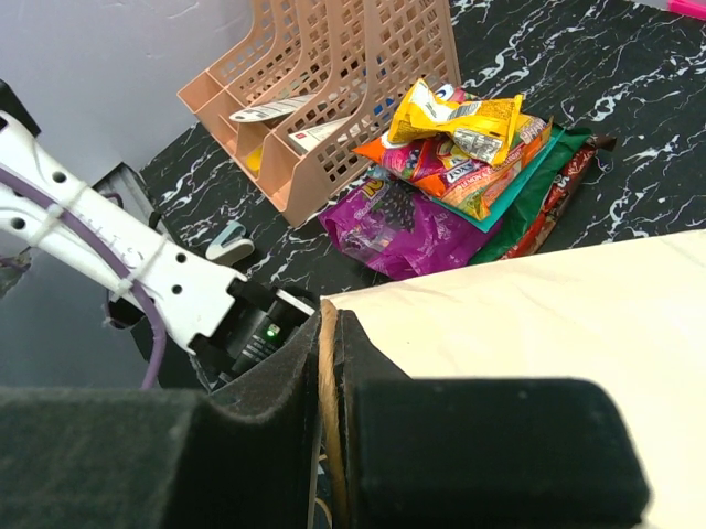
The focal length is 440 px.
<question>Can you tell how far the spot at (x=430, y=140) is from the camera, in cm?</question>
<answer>About 42.1 cm.</answer>
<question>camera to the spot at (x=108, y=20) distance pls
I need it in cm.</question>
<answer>About 67.4 cm.</answer>
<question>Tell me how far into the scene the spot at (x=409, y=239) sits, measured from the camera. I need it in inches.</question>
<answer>About 17.2 in.</answer>
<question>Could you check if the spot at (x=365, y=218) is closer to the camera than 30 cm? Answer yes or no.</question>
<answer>No.</answer>
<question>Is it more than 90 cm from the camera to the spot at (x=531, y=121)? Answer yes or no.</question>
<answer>No.</answer>
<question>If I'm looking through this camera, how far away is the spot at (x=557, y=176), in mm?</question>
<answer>About 456 mm.</answer>
